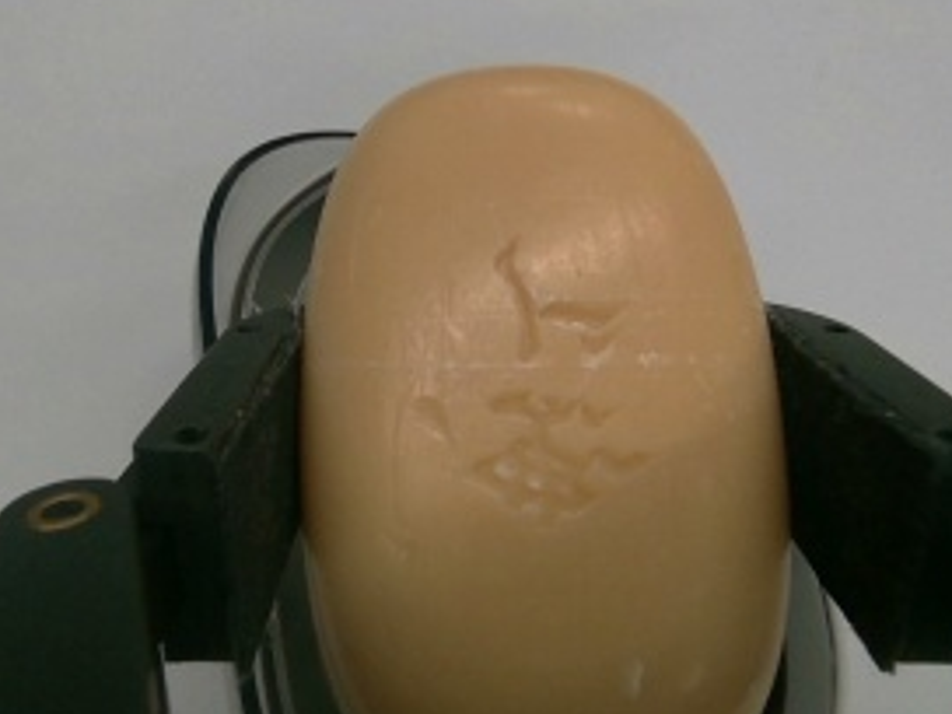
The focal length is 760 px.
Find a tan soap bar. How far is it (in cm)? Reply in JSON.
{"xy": [547, 470], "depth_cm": 7.4}
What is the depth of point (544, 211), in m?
0.083
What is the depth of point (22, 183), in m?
0.192
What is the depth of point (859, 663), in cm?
15.0
